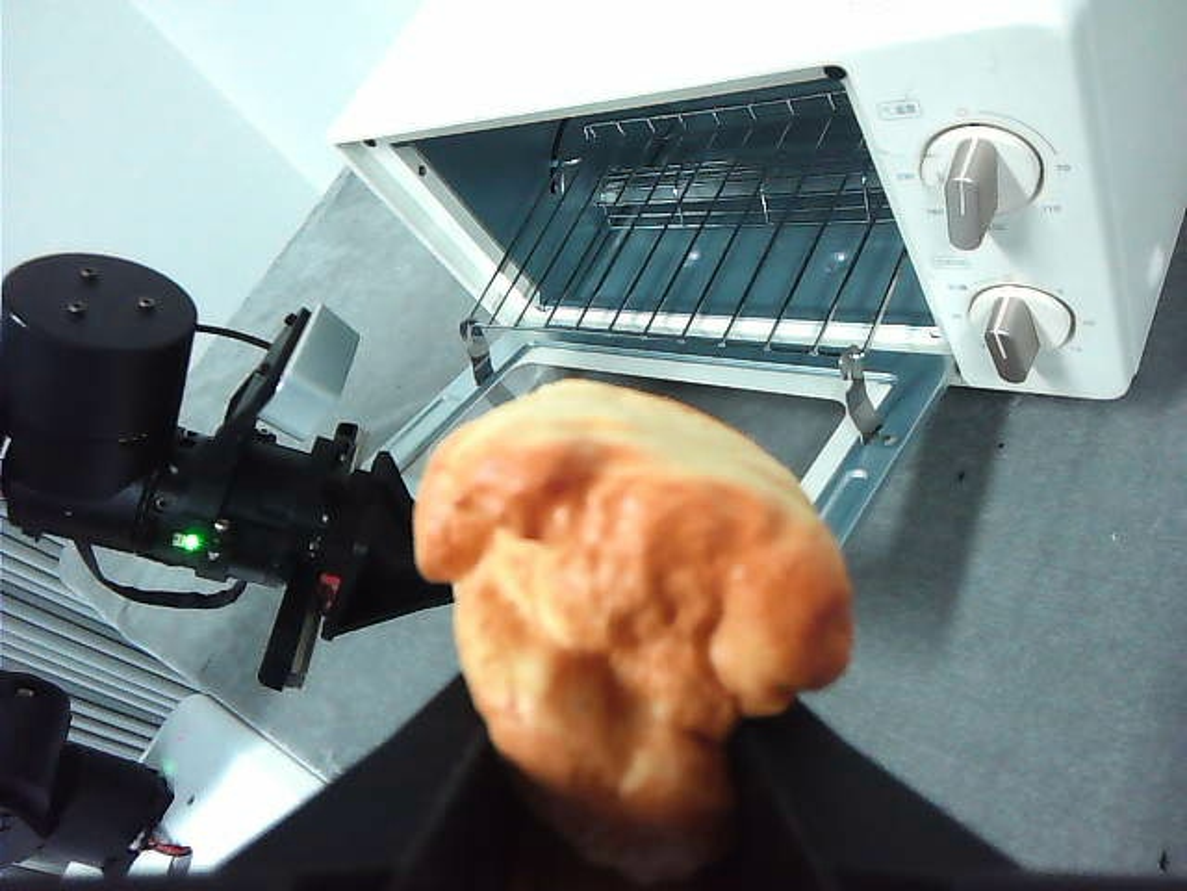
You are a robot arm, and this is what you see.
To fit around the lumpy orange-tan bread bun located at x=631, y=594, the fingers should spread 1.6 in.
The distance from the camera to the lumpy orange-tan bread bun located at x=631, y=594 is 3.1 in.
